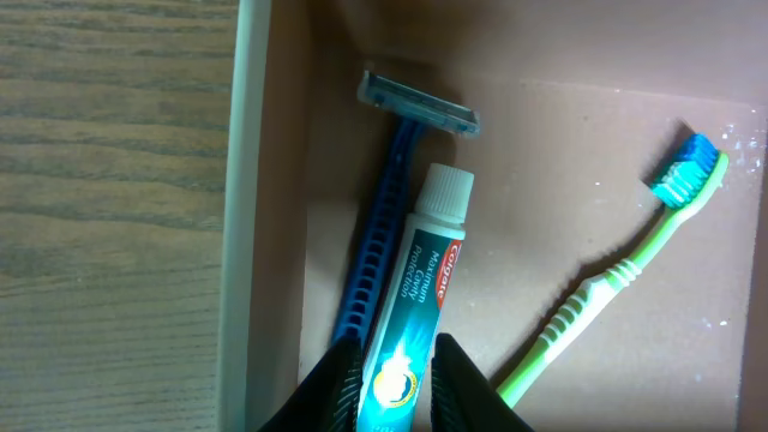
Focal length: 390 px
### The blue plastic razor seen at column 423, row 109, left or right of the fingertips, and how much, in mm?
right: 13

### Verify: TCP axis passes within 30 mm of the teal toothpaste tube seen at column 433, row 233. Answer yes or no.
Yes.

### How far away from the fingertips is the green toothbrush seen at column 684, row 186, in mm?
140

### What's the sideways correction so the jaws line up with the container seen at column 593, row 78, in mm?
right: 80

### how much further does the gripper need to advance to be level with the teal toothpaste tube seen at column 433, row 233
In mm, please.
42

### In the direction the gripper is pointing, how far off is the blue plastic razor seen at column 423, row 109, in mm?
70

